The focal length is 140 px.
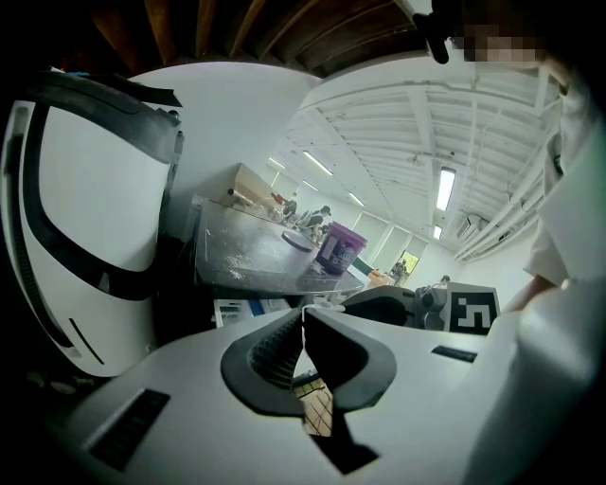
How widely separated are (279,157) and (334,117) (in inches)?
126.68

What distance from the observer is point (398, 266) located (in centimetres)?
429.1

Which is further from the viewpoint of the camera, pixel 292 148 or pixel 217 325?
pixel 292 148

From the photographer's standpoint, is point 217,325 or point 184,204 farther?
point 184,204

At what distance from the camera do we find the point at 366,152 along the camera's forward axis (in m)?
2.483

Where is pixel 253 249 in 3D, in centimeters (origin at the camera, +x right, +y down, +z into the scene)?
(-12.6, 2.6, 36.1)

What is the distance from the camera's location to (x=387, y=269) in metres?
4.541

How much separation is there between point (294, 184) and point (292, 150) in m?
1.510

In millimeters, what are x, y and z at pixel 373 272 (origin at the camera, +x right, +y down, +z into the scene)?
(2443, 1115, 4509)

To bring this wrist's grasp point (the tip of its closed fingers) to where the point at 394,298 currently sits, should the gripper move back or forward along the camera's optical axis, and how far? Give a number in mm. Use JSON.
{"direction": "forward", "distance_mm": 50}

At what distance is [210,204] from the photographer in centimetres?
51.2

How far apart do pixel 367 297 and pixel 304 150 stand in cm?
445.9

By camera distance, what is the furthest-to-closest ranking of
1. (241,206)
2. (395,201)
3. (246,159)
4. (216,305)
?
(395,201), (246,159), (241,206), (216,305)

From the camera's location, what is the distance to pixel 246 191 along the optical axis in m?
1.328

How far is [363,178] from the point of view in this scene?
12.086 feet

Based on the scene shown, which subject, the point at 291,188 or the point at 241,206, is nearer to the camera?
the point at 241,206

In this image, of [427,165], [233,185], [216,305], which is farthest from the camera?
[427,165]

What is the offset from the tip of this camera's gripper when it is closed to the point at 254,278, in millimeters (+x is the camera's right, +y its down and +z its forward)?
(-94, 19, 140)

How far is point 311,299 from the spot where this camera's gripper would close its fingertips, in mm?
233

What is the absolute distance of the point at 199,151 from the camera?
1.032 meters

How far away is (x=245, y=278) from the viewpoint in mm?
239

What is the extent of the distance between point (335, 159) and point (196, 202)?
360.7cm

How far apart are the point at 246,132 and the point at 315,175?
13.257 ft

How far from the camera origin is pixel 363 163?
301.1 cm

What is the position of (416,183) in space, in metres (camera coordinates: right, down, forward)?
(2.355, -1.161, 2.377)

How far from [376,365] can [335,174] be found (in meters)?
5.135

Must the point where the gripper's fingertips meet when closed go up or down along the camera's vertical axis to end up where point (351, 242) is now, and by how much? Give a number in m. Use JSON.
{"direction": "up", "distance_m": 0.041}
